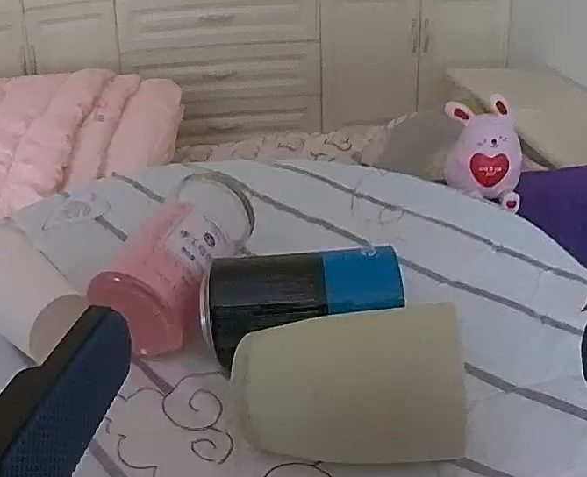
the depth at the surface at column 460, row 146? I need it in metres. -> 0.74
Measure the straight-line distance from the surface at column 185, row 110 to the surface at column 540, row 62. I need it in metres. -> 1.38
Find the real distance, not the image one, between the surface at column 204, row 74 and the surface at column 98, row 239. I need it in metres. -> 1.69
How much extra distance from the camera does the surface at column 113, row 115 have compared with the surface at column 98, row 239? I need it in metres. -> 0.88
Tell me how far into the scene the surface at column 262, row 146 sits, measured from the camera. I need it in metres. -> 1.68
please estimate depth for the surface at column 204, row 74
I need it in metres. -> 2.00
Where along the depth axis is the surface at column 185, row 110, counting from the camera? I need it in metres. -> 2.07
